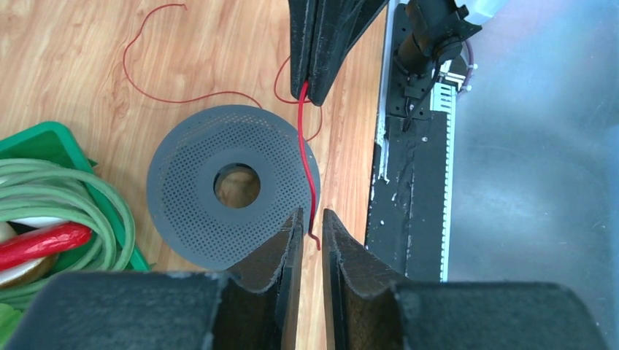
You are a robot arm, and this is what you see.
is the camera less than 900 millimetres away from the spot at pixel (187,233)
a: No
b: Yes

b

Is the spot at pixel (304,87) more in the foreground than the spot at pixel (23,259)?
a: No
b: Yes

b

Out of the spot at pixel (519,223) and the spot at pixel (529,17), which one is the farther away?
a: the spot at pixel (519,223)
b: the spot at pixel (529,17)

b

Tell me how far into the scene the spot at pixel (464,119) sits, measured from the camera.
a: 517 millimetres
b: 213 millimetres
c: 332 millimetres

a

Next, the distance between the spot at pixel (23,259) and the spot at pixel (513,216).
a: 917 millimetres
b: 640 millimetres
c: 1313 millimetres
d: 1880 millimetres

b

Can you measure the spot at pixel (304,87) to the spot at pixel (519,223)?
a: 1423 millimetres
b: 505 millimetres
c: 301 millimetres
d: 848 millimetres

b

Give me the range from the camera to the spot at pixel (513,216).
a: 1080 millimetres
b: 503 millimetres

b

